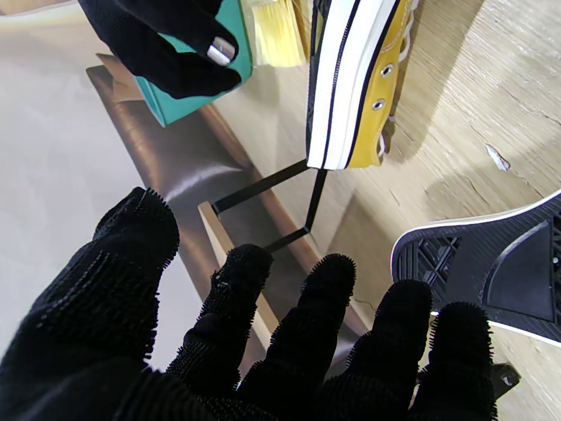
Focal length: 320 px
Is pixel (480, 148) in front of pixel (45, 176), as seen from the camera?
=> yes
For this image, determine the depth of pixel (398, 156). Round it.
=> Roughly 28 cm from the viewpoint.
What depth does the camera see pixel (433, 47) at? Round it.
=> About 21 cm from the camera.
Find the distance between pixel (481, 159) and the camera. Round it.
=> 22 cm or so.
how far apart pixel (45, 176) and pixel (433, 47)
Round it.
=> It's about 59 cm.
Checking: how far is pixel (2, 276) from pixel (398, 156)? Round it.
=> Roughly 57 cm.
What's the range from the camera to pixel (2, 276)? Round it.
=> Close to 45 cm.
Looking at this photo, what's the depth of pixel (432, 92)? Round it.
=> Estimated at 23 cm.
